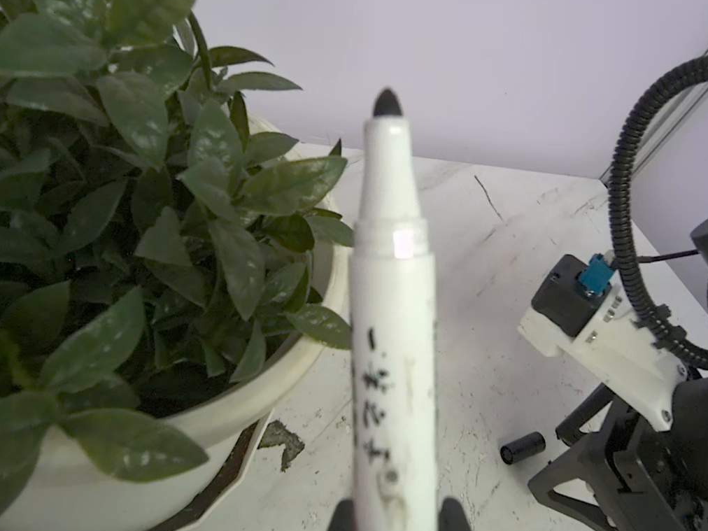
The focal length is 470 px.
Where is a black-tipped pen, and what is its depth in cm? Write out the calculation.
Location: (393, 320)
Endpoints: (353, 388), (436, 387)
Apparent span = √((436 − 353)² + (388 − 387)²) = 83 px
True span ≈ 1.2 cm
Distance from the camera = focal length × true span / apparent span = 470 × 1.2 / 83 = 6.8 cm
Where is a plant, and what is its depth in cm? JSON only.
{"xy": [33, 175], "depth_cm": 10.5}
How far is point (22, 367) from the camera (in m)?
0.103
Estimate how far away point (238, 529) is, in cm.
24.1
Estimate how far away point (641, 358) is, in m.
0.251
